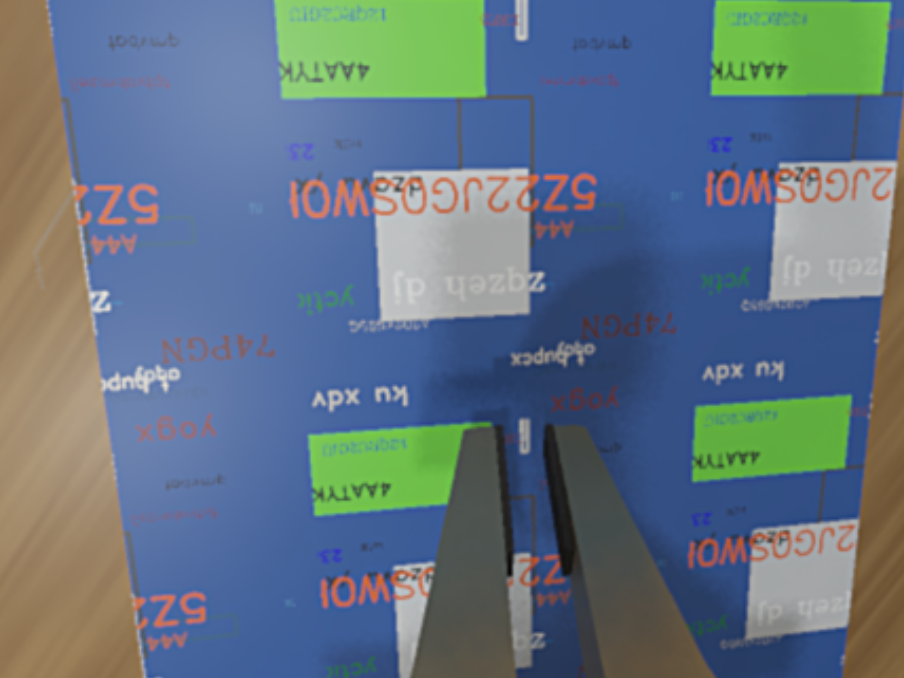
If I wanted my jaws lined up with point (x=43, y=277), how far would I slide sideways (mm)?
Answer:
96 millimeters to the left
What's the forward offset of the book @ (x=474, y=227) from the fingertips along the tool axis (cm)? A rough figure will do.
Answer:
3 centimeters
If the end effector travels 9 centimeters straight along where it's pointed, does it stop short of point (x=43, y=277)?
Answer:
nope
